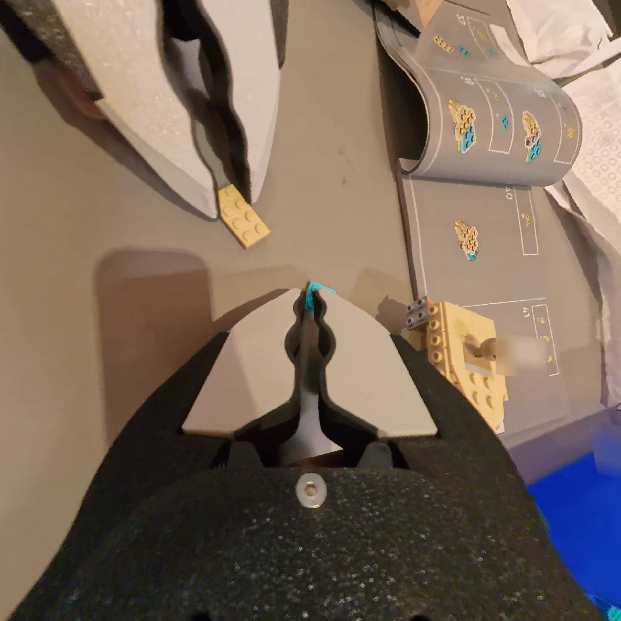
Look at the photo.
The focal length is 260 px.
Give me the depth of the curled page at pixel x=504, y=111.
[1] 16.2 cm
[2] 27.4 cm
1

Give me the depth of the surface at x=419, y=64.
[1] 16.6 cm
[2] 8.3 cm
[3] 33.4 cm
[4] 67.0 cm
1

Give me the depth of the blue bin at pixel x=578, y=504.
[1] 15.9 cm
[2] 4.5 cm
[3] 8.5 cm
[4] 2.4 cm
1

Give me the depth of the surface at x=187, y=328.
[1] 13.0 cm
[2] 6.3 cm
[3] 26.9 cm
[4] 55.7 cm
1

